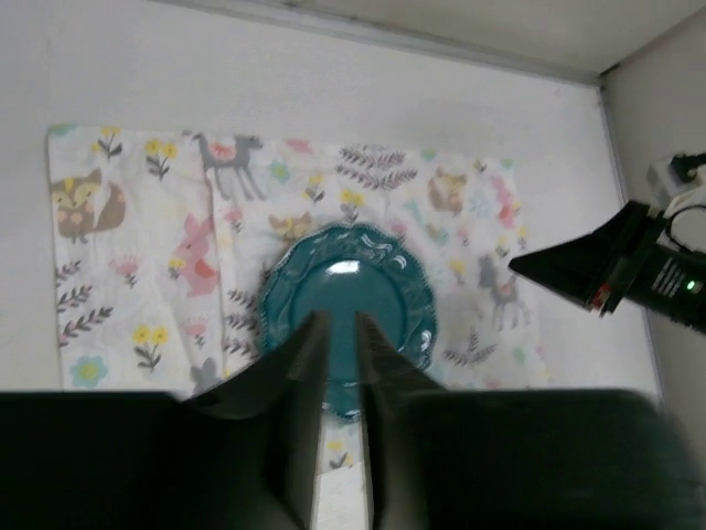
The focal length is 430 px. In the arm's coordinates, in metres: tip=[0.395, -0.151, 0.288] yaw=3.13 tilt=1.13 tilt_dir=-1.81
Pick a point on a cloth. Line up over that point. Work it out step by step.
Cloth: pixel (174, 223)
Where the gripper would land: (214, 341)
Offset right in the image: about -0.041 m
Offset up in the image: about 0.107 m
Image right, in the arm's axes = (cos(yaw), sin(yaw)) = (cos(3.13), sin(3.13)) = (-1.000, 0.012)
Image up, in the arm's axes = (-sin(yaw), cos(yaw)) = (-0.012, -1.000)
Move = offset right * image right + offset up * image up = -0.041 * (-1.000, 0.012) + 0.107 * (-0.012, -1.000) = (0.040, -0.107) m
New position = tip + move = (0.395, -0.151) + (0.040, -0.107) = (0.435, -0.258) m
Distance to move = sqrt(0.040^2 + (-0.107)^2) = 0.114 m
Lined up already (within 0.02 m)? 0.114 >= 0.02, so no
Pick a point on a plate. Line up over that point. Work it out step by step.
Plate: pixel (346, 269)
Where the gripper would land: (214, 341)
Offset right in the image: about 0.134 m
Offset up in the image: about 0.078 m
Image right, in the arm's axes = (cos(yaw), sin(yaw)) = (cos(3.13), sin(3.13)) = (-1.000, 0.012)
Image up, in the arm's axes = (-sin(yaw), cos(yaw)) = (-0.012, -1.000)
Move = offset right * image right + offset up * image up = 0.134 * (-1.000, 0.012) + 0.078 * (-0.012, -1.000) = (-0.135, -0.076) m
New position = tip + move = (0.395, -0.151) + (-0.135, -0.076) = (0.260, -0.227) m
Distance to move = sqrt((-0.135)^2 + (-0.076)^2) = 0.155 m
Lined up already (within 0.02 m)? 0.155 >= 0.02, so no
